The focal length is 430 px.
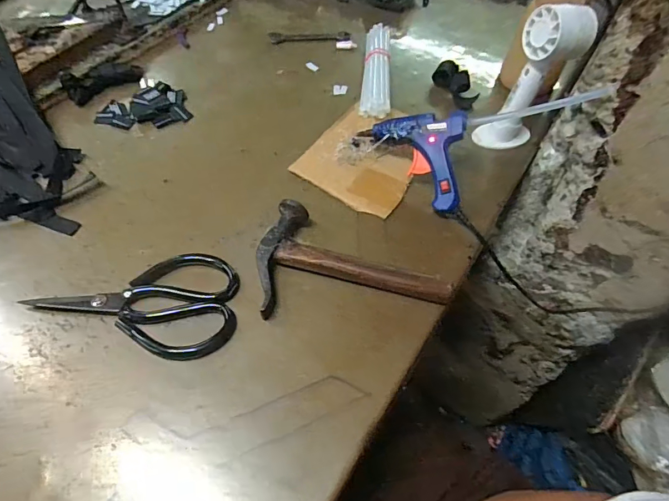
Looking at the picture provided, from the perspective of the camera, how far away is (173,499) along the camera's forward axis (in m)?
0.318

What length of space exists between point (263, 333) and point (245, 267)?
0.074m

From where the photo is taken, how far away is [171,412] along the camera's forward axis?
34.7 centimetres

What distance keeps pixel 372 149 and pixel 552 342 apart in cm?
40.8

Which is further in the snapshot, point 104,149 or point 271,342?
point 104,149

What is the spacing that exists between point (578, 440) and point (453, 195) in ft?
1.842

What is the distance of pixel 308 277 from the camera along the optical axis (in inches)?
16.72

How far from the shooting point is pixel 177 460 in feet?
1.081

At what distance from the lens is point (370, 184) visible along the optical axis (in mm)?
498

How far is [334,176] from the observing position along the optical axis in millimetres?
502

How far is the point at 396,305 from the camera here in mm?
412

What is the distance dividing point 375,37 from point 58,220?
0.482 meters

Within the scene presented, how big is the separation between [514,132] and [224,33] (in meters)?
0.447

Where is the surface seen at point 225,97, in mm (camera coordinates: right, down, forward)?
(-145, -202, 571)

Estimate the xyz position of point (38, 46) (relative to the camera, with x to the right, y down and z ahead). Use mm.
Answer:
(-375, -258, 539)

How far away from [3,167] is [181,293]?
25.6 centimetres

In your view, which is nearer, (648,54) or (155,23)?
(648,54)

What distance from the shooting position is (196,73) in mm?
594

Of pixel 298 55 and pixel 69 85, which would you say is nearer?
pixel 69 85

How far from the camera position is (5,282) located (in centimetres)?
40.3

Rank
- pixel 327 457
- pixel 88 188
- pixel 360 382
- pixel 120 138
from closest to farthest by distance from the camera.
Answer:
pixel 327 457
pixel 360 382
pixel 88 188
pixel 120 138

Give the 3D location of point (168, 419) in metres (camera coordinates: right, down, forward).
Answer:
(-0.134, 0.136, 0.345)

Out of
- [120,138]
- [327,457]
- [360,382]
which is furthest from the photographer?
[120,138]
